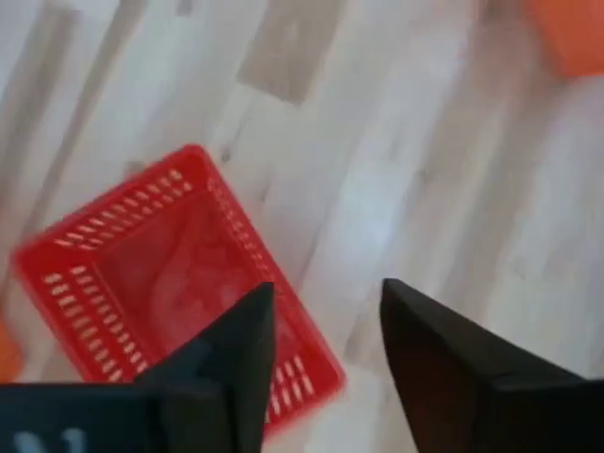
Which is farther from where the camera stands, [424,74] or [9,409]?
[424,74]

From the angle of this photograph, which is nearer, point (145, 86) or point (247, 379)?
point (247, 379)

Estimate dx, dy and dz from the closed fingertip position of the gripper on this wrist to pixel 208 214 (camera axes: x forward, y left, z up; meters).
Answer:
(0.166, 0.071, 0.027)

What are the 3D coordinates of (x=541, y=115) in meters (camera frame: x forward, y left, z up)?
(0.304, -0.176, 0.082)

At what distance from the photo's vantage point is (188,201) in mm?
274

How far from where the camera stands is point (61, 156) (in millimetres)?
267

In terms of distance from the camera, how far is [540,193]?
30.3 centimetres

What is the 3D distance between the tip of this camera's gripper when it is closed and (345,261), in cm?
17.9

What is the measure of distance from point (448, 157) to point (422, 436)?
0.812ft

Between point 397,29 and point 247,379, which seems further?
point 397,29

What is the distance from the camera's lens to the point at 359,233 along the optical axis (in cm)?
28.8

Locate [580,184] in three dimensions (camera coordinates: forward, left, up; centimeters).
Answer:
(30.6, -20.6, 3.1)

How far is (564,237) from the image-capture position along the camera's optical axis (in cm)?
30.4

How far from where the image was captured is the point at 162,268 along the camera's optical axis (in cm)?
27.3

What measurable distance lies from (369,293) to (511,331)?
0.359ft

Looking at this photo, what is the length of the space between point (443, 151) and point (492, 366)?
25.5 cm

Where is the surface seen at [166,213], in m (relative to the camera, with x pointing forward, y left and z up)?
(0.274, 0.093, 0.009)

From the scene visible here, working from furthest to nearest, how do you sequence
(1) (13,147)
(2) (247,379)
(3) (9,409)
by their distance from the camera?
(1) (13,147)
(2) (247,379)
(3) (9,409)

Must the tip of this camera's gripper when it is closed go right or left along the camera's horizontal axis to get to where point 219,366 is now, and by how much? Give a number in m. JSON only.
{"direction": "left", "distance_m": 0.019}

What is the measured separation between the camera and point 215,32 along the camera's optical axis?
0.279 m

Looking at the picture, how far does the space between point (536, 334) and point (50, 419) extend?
336mm

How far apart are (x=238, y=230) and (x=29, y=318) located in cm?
15.3

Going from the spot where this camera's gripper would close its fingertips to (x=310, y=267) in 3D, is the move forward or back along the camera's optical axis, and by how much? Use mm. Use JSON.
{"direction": "forward", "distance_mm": 175}

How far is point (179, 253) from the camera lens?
0.898ft

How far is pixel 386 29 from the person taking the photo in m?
0.292

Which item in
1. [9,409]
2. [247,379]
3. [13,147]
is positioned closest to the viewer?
[9,409]

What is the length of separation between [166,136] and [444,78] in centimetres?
20.2
